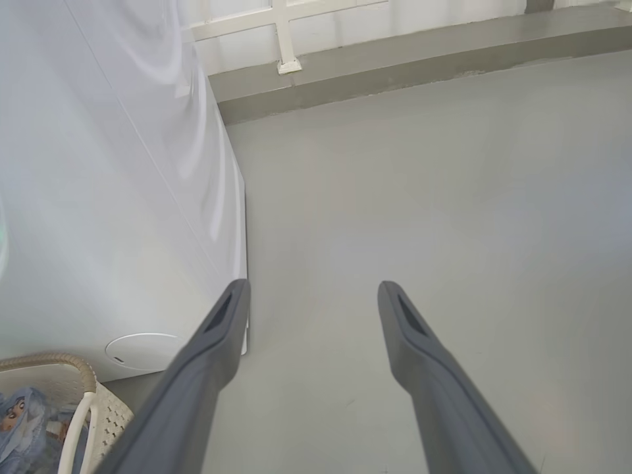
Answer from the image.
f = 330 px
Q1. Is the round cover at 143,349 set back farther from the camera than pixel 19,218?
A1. yes

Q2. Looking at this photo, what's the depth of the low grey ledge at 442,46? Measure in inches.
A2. 37 inches.

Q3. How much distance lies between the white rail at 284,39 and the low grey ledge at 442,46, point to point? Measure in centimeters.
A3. Approximately 46 centimeters.

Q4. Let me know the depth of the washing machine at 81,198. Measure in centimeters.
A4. That's 22 centimeters.

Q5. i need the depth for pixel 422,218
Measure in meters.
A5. Maybe 0.58 meters.

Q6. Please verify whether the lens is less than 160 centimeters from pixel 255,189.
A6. yes

